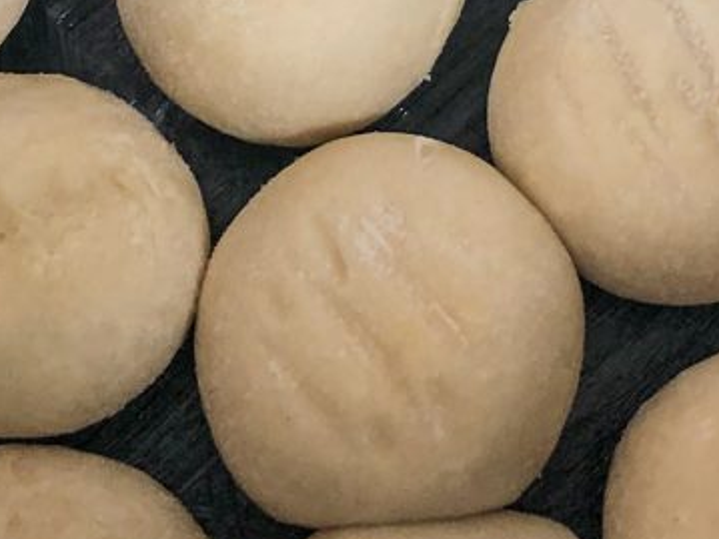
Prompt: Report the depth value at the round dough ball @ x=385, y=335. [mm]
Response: around 350 mm

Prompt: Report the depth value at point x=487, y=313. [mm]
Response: around 351 mm

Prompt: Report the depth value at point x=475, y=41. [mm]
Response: around 393 mm

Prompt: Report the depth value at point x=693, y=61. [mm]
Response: around 358 mm

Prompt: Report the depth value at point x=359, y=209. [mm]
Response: around 356 mm

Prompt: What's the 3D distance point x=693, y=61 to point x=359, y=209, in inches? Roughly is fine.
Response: around 2 in

